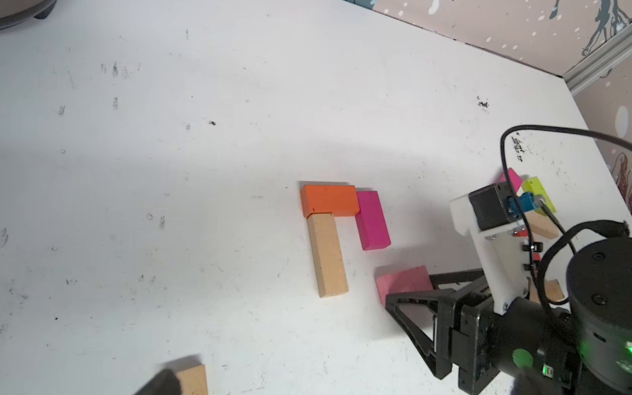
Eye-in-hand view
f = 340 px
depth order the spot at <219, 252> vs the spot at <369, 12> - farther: The spot at <369, 12>
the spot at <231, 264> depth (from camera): 30.6 centimetres
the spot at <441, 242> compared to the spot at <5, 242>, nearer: The spot at <5, 242>
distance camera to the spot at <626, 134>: 68.0 centimetres
